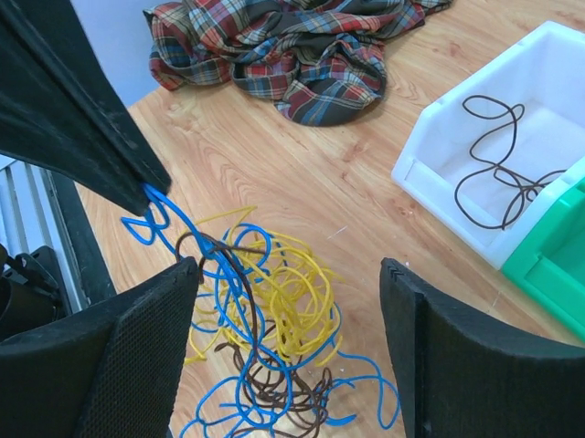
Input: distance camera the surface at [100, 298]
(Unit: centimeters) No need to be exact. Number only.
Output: 42
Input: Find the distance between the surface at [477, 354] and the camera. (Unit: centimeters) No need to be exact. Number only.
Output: 6
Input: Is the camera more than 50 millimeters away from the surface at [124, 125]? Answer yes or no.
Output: Yes.
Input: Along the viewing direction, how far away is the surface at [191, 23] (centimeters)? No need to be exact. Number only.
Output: 48
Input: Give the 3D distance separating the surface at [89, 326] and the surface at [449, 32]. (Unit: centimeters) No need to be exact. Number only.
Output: 52
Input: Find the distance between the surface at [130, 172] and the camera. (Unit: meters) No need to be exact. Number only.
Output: 0.12
